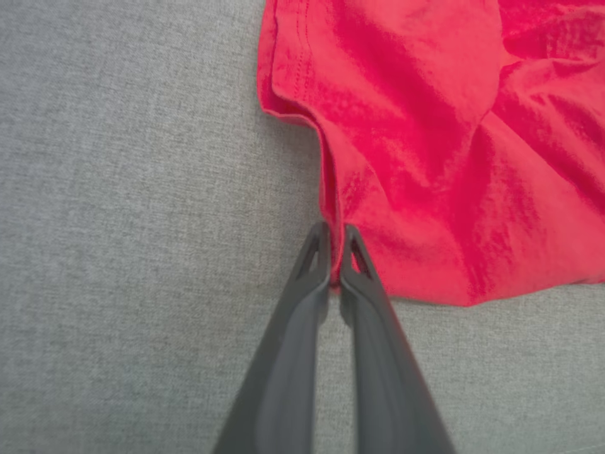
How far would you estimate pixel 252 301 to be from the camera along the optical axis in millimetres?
130

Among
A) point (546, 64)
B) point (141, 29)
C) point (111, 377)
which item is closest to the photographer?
point (111, 377)

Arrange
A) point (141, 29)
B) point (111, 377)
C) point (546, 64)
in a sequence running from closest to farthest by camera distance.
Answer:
1. point (111, 377)
2. point (141, 29)
3. point (546, 64)

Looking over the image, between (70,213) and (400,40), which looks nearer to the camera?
(70,213)

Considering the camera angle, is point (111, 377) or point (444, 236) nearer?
point (111, 377)

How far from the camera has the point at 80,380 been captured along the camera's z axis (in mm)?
114

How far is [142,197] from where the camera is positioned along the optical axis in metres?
0.126

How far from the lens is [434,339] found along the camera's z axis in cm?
14.8

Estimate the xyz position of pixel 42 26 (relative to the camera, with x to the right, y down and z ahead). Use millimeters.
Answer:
(-112, -86, 130)

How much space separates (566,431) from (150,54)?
11.92 inches

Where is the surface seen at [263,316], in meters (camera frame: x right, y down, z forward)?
(-0.016, 0.037, 0.131)

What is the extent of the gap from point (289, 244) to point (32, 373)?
103mm

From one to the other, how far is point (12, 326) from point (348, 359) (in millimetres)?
127

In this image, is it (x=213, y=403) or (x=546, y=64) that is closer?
(x=213, y=403)

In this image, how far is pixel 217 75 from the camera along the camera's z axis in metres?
0.144

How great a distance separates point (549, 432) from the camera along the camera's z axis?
164 millimetres

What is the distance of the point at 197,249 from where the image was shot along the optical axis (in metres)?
0.128

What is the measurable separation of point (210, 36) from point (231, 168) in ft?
0.226

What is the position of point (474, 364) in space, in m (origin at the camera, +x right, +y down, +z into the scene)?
(0.088, 0.071, 0.152)

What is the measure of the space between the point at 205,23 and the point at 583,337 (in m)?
0.276

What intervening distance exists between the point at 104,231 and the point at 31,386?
59 millimetres

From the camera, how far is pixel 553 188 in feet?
0.519

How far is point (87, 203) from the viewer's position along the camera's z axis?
0.121m
